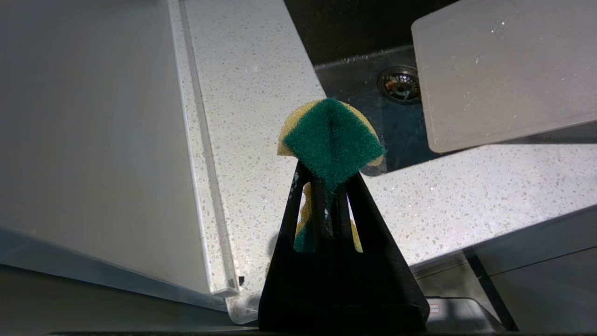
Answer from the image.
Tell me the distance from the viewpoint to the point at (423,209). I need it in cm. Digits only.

31.8

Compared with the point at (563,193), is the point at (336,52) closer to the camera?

no

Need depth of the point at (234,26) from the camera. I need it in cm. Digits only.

46.5

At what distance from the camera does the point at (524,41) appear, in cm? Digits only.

35.9

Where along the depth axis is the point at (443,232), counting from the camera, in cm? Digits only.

30.8

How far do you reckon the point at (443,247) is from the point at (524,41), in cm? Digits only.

27.0

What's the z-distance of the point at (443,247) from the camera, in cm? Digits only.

30.1

